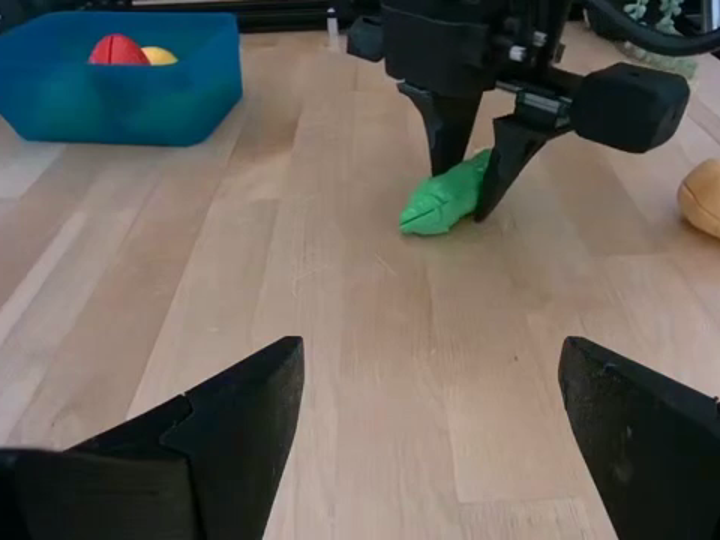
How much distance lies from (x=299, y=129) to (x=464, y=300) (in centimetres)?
22.9

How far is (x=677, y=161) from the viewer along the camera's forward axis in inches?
13.28

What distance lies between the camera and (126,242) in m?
0.308

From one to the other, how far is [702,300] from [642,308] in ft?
0.111

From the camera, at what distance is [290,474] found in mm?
190

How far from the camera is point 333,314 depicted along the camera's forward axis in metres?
0.252

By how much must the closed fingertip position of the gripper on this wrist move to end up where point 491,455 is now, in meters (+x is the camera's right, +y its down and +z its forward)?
(0.035, 0.054, 0.081)

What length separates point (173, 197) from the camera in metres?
0.343

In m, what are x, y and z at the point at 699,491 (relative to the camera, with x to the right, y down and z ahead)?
(0.046, 0.030, 0.062)

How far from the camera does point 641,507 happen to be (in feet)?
0.245

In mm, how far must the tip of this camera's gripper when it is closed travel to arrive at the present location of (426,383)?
113

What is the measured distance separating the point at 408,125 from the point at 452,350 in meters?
0.233

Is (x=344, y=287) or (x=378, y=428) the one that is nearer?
(x=378, y=428)

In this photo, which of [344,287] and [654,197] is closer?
[344,287]

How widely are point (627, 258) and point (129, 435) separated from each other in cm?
27.4

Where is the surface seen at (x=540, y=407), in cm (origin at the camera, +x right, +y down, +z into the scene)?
(7.8, 5.9, 20.2)

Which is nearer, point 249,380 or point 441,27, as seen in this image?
point 249,380

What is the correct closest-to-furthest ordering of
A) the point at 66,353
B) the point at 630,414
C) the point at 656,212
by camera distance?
the point at 630,414, the point at 66,353, the point at 656,212

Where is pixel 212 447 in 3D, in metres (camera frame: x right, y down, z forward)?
(-0.019, 0.023, 0.064)

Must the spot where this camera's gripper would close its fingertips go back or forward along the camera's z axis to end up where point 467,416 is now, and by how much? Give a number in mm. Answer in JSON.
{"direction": "forward", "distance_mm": 94}

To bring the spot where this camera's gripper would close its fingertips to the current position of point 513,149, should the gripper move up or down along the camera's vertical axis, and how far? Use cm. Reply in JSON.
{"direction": "up", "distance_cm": 8.6}

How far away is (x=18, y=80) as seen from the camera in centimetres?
37.7

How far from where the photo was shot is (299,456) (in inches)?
7.71

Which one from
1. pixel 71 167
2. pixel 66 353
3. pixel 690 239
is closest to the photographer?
pixel 66 353

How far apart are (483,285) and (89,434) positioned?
0.197 metres

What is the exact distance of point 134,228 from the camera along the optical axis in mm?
319

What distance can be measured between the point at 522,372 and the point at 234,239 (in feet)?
0.610
